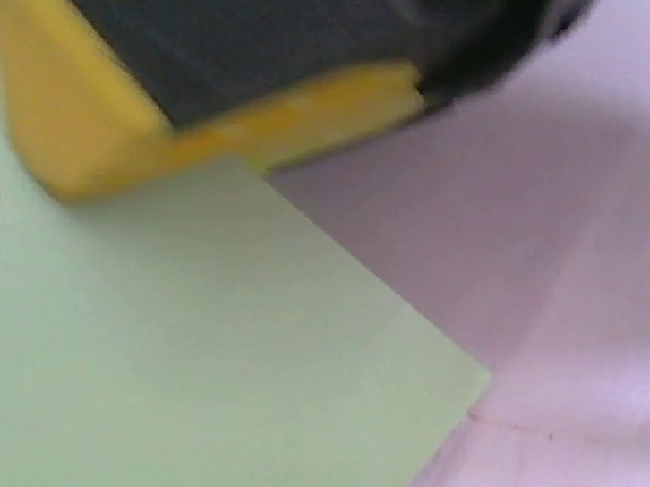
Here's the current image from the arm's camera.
Query: How far does the surface at (249, 113) sit from the surface at (369, 176)?
Options: 4 cm | 9 cm
Result: 9 cm
Query: the depth at the surface at (369, 176)?
Options: 38 cm | 18 cm
Result: 18 cm
Query: Now find how far the surface at (33, 217) is from the surface at (190, 210).
Options: 14 cm | 7 cm | 3 cm
Result: 3 cm
Query: What depth does the camera see the surface at (33, 217) at?
Options: 29 cm | 58 cm | 7 cm | 14 cm
Result: 14 cm
